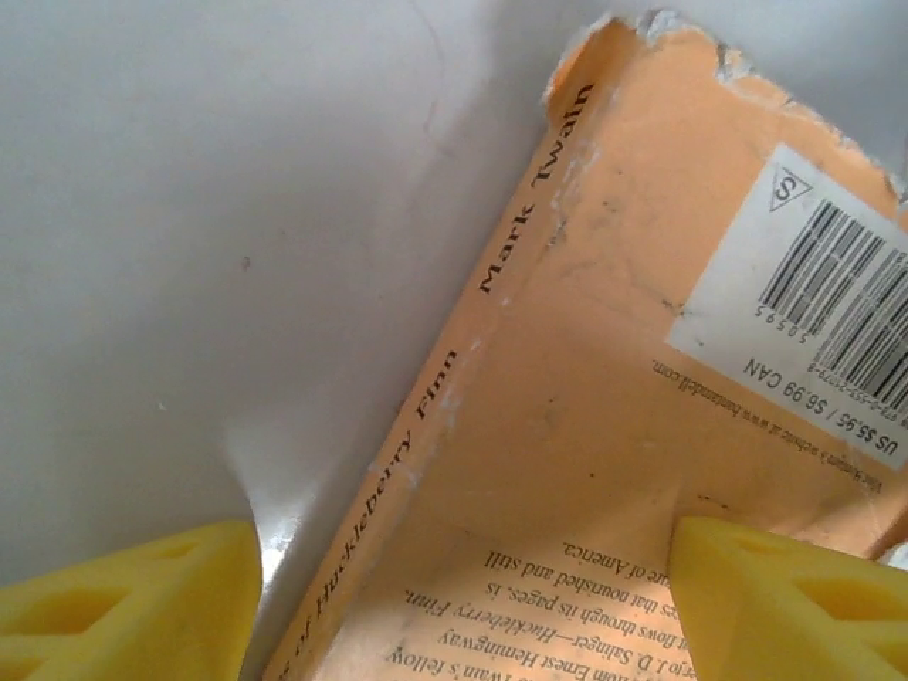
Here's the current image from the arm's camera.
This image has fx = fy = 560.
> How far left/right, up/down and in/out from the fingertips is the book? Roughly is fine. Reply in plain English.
3 cm right, 4 cm up and 0 cm forward, relative to the hand.
